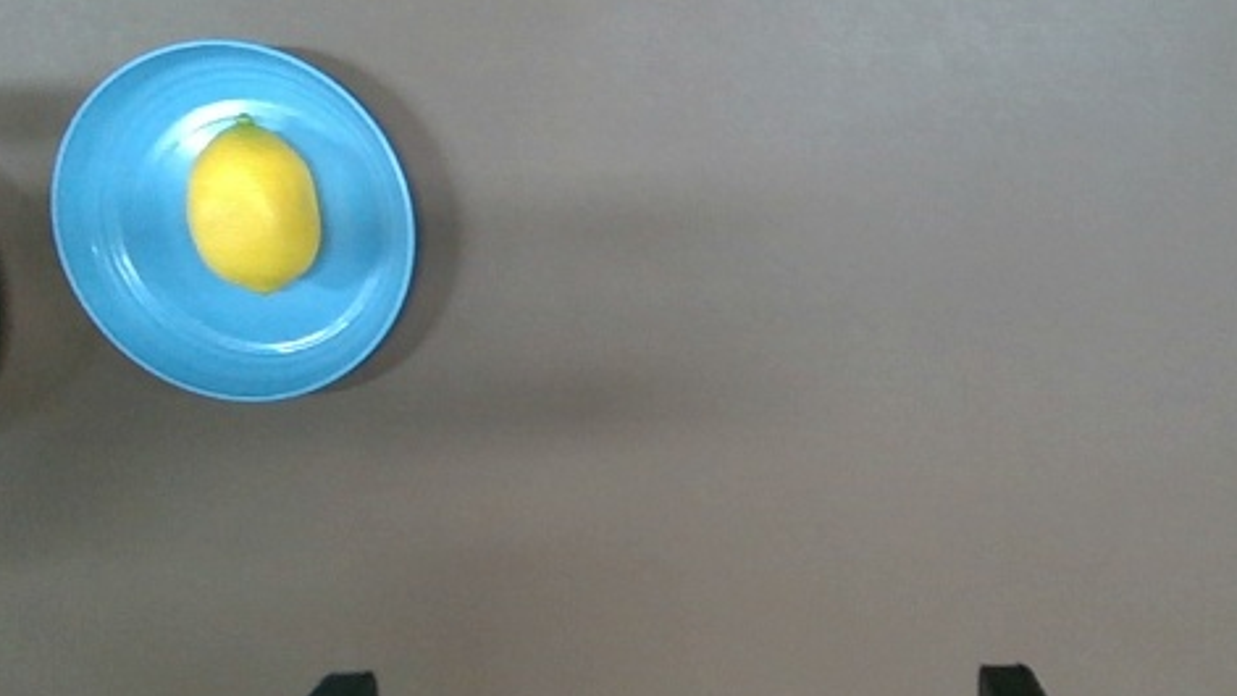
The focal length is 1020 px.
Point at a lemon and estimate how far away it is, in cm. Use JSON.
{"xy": [256, 227], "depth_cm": 51.1}
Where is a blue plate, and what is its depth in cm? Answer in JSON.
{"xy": [208, 334], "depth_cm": 57.1}
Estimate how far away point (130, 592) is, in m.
0.618
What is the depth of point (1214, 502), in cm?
59.9
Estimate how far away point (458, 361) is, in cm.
58.6
